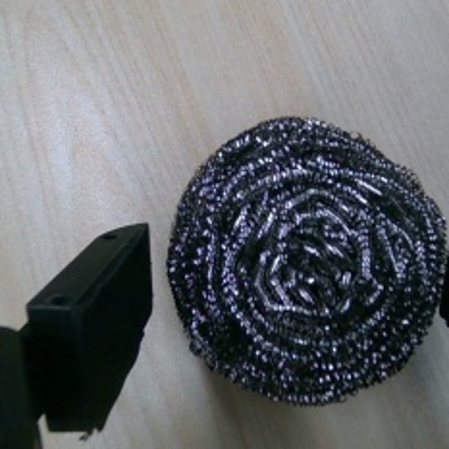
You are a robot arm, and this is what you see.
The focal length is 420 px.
[request] Is the round steel scourer small enough across to fit a 6 inches opening? Return a boolean.
[reply] True
[request] Need depth of the round steel scourer from the camera.
[reply] 3.2 inches
